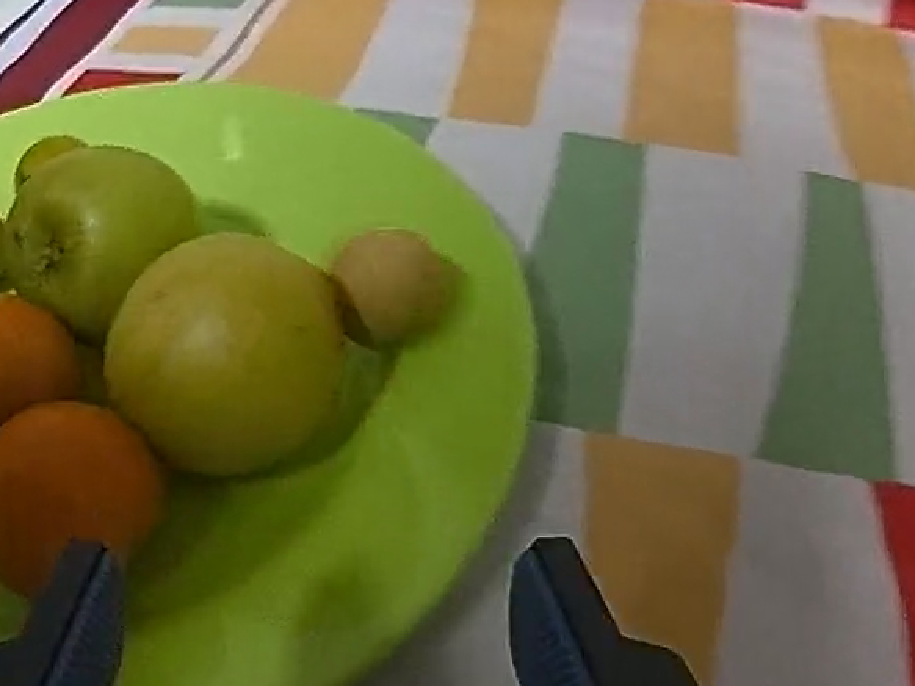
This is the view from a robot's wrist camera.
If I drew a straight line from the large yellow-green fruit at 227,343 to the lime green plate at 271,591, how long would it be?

4.9 cm

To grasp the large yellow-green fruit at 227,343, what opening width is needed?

4.8 cm

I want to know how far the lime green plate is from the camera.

18.1 cm

